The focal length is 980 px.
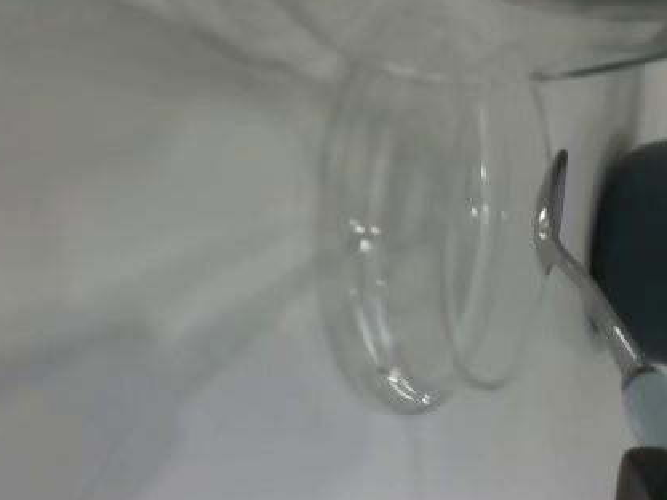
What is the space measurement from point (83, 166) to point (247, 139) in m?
0.041

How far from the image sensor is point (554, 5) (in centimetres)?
16.3

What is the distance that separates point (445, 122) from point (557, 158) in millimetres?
100

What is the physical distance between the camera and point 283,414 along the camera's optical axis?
19.7 cm

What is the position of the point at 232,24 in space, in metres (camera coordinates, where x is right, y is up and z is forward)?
(-0.017, 0.039, 0.172)

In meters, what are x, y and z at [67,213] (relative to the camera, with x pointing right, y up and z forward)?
(-0.038, 0.005, 0.141)

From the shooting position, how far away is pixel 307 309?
0.202 m

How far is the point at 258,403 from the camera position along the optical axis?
0.618 feet

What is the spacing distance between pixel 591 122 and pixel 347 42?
191mm

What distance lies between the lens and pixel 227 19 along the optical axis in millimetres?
170

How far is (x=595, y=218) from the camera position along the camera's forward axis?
1.289 ft

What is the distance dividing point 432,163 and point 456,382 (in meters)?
0.067

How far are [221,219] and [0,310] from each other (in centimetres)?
5.0

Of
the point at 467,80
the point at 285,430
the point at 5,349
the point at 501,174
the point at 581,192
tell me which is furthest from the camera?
the point at 581,192

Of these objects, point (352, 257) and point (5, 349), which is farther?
point (352, 257)

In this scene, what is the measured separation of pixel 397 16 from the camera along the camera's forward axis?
226 mm

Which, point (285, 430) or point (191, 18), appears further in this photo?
point (285, 430)

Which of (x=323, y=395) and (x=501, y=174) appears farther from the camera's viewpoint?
(x=501, y=174)

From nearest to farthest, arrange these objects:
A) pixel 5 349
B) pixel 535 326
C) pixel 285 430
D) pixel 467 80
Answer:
pixel 5 349
pixel 285 430
pixel 467 80
pixel 535 326

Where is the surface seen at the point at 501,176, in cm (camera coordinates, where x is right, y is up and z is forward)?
(5.0, 2.2, 29.3)

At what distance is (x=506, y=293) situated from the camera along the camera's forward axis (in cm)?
30.7

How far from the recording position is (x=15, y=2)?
13.1 centimetres
